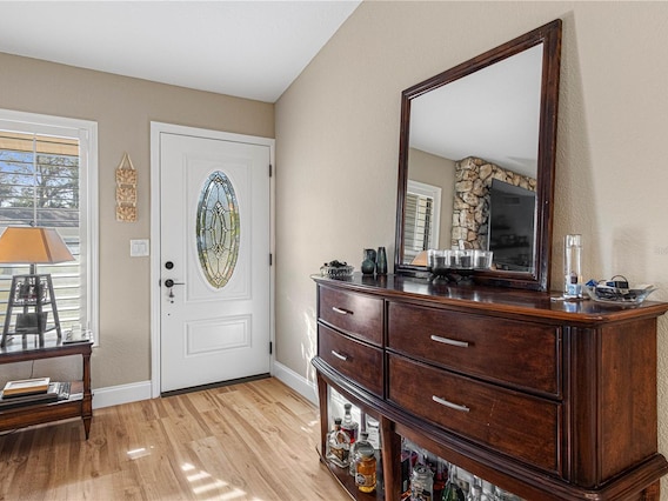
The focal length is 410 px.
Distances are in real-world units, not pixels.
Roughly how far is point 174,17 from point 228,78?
2.56 feet

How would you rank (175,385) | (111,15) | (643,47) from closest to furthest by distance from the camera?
(643,47), (111,15), (175,385)

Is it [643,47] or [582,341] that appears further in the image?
[643,47]

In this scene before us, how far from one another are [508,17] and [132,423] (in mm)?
3222

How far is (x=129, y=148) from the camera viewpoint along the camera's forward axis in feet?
10.2

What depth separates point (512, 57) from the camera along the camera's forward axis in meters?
1.67

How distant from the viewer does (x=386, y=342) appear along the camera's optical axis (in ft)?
5.47

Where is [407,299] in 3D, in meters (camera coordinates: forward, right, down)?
(1.54, 0.28, 0.18)

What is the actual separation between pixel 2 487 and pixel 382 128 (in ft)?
9.22

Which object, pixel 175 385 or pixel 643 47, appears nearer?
pixel 643 47

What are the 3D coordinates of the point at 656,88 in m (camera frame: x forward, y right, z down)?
(1.30, 1.00, -0.50)

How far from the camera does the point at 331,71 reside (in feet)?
9.54

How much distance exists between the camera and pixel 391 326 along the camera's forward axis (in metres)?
1.64

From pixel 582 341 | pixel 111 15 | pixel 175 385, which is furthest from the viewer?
pixel 175 385

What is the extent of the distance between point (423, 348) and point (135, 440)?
2.09 m

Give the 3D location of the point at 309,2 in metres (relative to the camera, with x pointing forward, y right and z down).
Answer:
(2.50, -0.15, -1.52)

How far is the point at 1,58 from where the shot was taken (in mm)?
2686

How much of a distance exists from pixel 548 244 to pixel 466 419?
71 cm

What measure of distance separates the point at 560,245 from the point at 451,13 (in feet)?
4.02

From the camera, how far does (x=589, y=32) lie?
1.45 meters

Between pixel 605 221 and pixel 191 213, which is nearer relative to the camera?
pixel 605 221

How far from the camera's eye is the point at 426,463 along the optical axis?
1.91 meters

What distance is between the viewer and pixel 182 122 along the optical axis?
3326 mm
